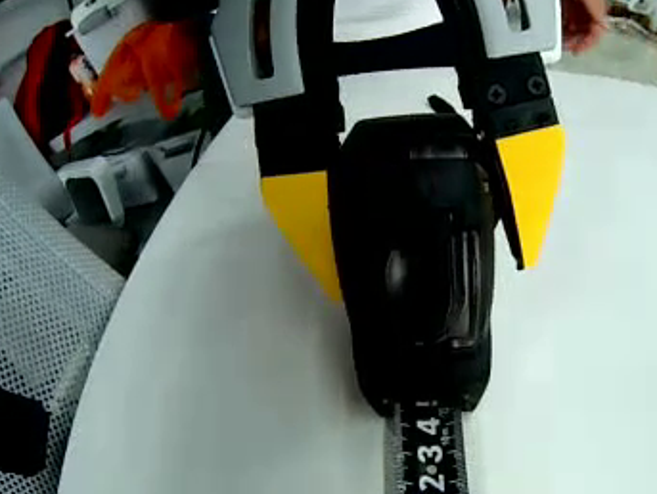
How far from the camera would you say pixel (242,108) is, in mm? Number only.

125

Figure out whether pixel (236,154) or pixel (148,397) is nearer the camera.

pixel (148,397)

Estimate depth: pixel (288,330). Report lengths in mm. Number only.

174

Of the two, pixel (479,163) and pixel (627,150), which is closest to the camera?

pixel (479,163)

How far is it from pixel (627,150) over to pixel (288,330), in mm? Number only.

240

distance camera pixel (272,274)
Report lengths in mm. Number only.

199

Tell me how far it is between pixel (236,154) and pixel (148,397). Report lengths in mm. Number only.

199

